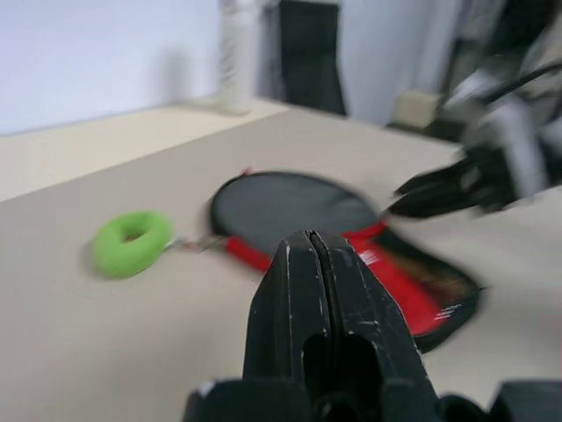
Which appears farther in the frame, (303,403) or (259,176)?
(259,176)

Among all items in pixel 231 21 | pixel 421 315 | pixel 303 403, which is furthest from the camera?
pixel 231 21

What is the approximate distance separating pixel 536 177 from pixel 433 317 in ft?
0.44

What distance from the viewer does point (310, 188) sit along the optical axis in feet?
1.47

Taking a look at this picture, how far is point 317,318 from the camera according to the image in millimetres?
62

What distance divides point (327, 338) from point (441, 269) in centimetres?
29.7

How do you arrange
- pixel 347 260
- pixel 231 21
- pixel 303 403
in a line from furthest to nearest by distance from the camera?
pixel 231 21 → pixel 347 260 → pixel 303 403

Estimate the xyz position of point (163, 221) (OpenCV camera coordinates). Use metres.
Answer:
(-0.109, 0.005, 0.323)

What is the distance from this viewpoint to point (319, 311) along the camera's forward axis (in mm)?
63

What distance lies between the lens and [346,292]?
0.220 feet

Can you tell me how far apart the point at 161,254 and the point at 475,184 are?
11.59 inches

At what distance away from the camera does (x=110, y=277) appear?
29.4 cm

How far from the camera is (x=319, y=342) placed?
0.06 meters

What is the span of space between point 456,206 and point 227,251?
0.23 m

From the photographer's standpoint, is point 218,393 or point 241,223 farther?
point 241,223

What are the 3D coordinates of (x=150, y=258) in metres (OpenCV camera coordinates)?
(-0.111, 0.037, 0.296)

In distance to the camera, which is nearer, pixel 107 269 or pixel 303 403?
pixel 303 403

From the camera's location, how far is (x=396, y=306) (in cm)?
6.7

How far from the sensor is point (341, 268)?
7.2 centimetres

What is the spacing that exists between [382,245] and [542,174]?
0.14 metres

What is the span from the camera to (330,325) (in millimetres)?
63

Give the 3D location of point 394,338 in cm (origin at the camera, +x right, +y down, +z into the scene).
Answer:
(2.0, 2.2, 6.0)
